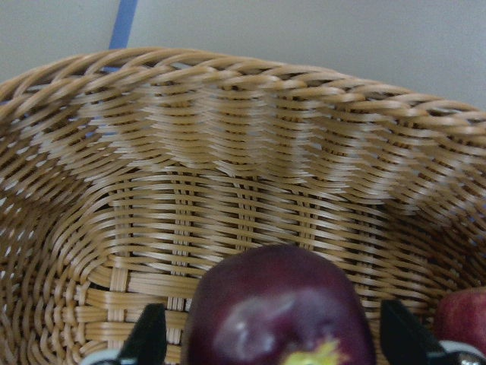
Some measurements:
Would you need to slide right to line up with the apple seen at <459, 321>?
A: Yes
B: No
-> A: Yes
